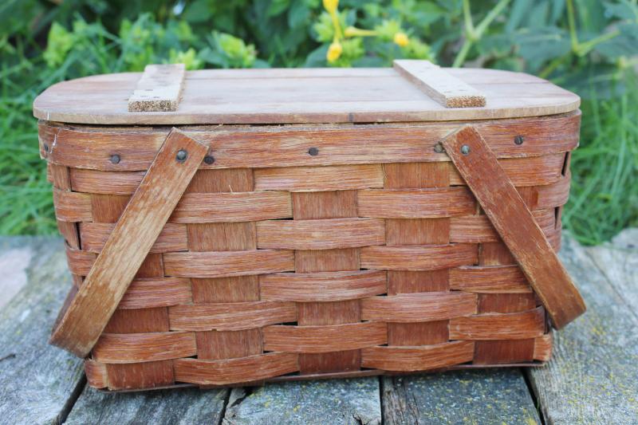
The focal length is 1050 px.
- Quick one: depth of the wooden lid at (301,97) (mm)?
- 858 millimeters
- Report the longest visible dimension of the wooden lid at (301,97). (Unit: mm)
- 442 millimeters
